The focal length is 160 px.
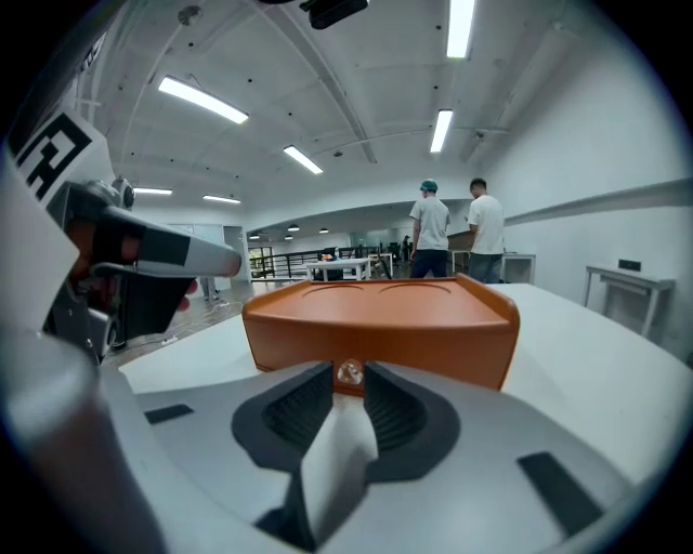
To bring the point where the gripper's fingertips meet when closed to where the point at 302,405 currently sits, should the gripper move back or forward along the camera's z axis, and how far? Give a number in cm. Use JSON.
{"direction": "back", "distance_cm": 3.3}

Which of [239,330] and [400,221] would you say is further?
[400,221]

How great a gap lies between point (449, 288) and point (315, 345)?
162 millimetres

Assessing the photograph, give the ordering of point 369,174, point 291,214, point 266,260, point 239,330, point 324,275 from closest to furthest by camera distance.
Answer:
1. point 239,330
2. point 324,275
3. point 369,174
4. point 291,214
5. point 266,260

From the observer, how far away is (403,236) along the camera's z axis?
520.6 centimetres

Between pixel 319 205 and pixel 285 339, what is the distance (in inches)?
187.78

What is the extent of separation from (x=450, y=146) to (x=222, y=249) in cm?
462.9

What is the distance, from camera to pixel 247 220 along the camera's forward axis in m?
5.005

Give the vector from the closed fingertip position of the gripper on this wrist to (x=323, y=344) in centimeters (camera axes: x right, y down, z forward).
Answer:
(-1.4, 0.0, 2.4)

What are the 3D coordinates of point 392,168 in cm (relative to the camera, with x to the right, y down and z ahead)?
(110.6, -285.2, 359.4)

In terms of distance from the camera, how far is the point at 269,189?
4523 millimetres

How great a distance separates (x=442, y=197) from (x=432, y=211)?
108.08 inches

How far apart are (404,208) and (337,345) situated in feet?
18.562

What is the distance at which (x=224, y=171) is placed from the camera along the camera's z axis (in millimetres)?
3225

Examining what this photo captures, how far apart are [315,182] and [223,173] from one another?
102.25 inches

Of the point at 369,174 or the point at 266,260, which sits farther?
the point at 266,260

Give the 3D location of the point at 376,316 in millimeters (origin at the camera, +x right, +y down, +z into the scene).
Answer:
(22, 29, 129)

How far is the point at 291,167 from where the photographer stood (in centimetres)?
371.4

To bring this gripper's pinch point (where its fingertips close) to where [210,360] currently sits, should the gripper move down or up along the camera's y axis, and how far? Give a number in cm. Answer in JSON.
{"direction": "down", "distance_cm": 5.7}

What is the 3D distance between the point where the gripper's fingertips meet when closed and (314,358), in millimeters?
41

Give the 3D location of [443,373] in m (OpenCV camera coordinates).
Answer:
(0.072, 0.071, 0.105)

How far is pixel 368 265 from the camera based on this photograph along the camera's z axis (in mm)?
2473

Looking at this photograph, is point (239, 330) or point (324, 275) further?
point (324, 275)

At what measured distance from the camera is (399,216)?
5.042 meters

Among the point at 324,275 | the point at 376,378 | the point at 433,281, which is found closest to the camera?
the point at 376,378

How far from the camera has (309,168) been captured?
2922mm

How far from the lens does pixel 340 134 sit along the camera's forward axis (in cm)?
270.7
